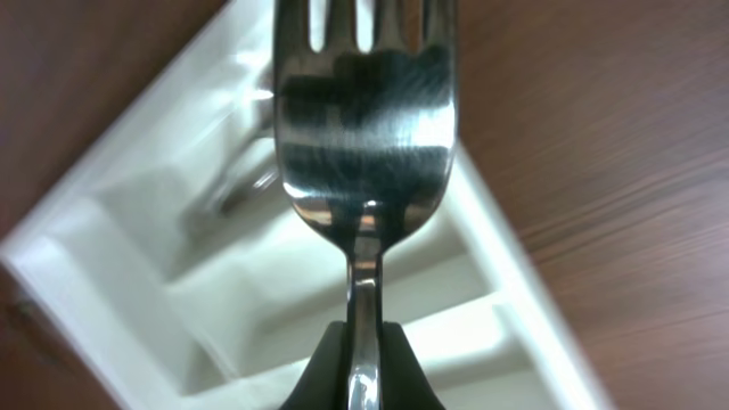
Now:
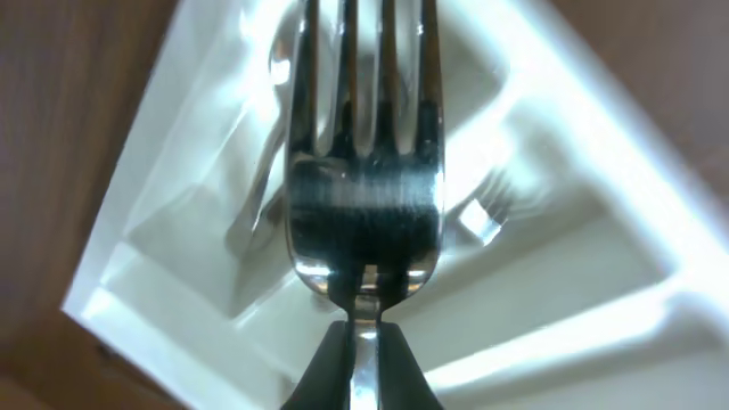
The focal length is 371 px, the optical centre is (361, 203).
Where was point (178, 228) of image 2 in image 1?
[142, 198]
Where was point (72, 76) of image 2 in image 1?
[85, 52]
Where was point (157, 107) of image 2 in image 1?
[160, 96]
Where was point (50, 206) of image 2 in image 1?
[18, 156]
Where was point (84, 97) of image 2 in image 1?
[91, 71]
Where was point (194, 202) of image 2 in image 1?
[162, 179]
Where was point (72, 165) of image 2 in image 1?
[56, 124]
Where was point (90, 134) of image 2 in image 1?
[84, 102]
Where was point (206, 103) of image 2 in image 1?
[198, 102]
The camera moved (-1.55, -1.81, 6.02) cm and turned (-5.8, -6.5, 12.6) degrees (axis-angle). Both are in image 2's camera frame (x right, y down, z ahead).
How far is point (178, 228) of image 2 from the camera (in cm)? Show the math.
Match in image 1: (142, 198)
Lens distortion: small
With the camera's turn undone = (142, 198) rotated by (5.8, 6.5, -12.6) degrees = (195, 203)
Disparity in y = 203 - 228 = -25 px
Pixels from centre = 203 - 203 = 0 px
Depth = (focal length * move down - pixels from centre * move ahead) / disparity = (371 * (-1.81) - 0 * 6.02) / (-25) = (-671.51 - 0) / (-25) = -671.51 / (-25) = 26.9 cm
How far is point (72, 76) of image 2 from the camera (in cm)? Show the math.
Match in image 1: (85, 52)
Lens distortion: small
With the camera's turn undone = (85, 52) rotated by (5.8, 6.5, -12.6) degrees = (108, 79)
Disparity in x = 108 - 72 = 36 px
Pixels from centre = 108 - 361 = -253 px
Depth = (focal length * move right - pixels from centre * move ahead) / disparity = (371 * (-1.55) - (-253) * 6.02) / 36 = (-575.05 - (-1523.06)) / 36 = 948.01 / 36 = 26.3 cm
